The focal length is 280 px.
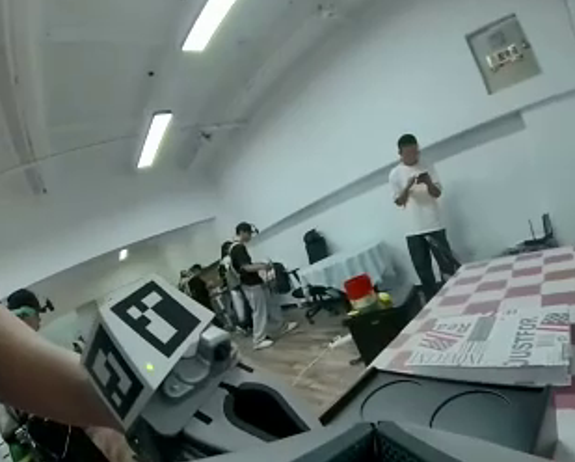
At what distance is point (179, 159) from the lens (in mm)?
5274

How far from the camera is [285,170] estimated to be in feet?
13.127

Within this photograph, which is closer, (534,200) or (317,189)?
(534,200)

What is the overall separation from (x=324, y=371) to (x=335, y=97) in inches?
110.47

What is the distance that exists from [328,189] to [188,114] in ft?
7.413

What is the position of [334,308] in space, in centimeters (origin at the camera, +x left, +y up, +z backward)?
(-59.7, -103.2, -367.1)

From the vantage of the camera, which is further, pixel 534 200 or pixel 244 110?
pixel 244 110

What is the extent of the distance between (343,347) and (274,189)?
2.596m

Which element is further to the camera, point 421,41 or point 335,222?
point 335,222

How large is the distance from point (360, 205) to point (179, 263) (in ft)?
13.144

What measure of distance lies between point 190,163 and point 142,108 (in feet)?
5.318

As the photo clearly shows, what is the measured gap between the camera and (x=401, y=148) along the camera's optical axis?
7.135ft

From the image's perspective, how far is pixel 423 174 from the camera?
2.033 m

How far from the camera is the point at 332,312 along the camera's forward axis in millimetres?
3657

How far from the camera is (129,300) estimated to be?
192mm

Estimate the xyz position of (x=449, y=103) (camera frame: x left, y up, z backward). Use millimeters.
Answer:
(-1331, 1190, -2161)

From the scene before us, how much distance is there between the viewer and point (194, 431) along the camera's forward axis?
162 mm

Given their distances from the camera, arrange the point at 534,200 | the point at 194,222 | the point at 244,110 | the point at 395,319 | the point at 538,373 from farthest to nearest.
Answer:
the point at 194,222
the point at 244,110
the point at 534,200
the point at 395,319
the point at 538,373

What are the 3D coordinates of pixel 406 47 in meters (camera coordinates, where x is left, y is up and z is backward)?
(-0.979, 1.763, -2.322)

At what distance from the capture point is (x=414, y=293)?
5.564ft

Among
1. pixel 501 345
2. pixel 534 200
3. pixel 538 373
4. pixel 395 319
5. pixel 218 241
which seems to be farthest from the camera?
pixel 218 241

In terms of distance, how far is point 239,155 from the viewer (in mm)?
4716

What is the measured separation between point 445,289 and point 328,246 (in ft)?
10.388
